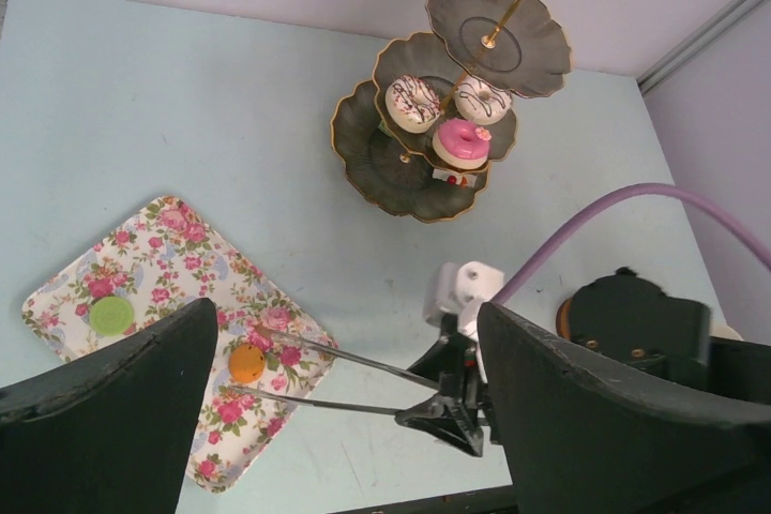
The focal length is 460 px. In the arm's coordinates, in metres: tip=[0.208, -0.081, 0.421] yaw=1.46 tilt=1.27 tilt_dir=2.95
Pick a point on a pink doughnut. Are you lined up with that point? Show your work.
Pink doughnut: pixel (462, 141)
Spot straight below the gripper: (252, 404)
Error right in the image ≈ 0.209 m
Error up in the image ≈ 0.286 m
Image right, in the arm's axes = (cos(yaw), sin(yaw)) = (cos(1.46), sin(1.46)) = (0.111, 0.994)
Image up, in the arm's axes = (-sin(yaw), cos(yaw)) = (-0.994, 0.111)
Move = error right × image right + error up × image up = 0.209 × (0.111, 0.994) + 0.286 × (-0.994, 0.111) = (-0.261, 0.239) m
Target = tip + move = (0.208, -0.081) + (-0.261, 0.239) = (-0.053, 0.158) m
Distance to move = √((-0.261)² + 0.239²) = 0.354 m
Lined up (within 0.02 m)? 0.354 ≥ 0.02, so no
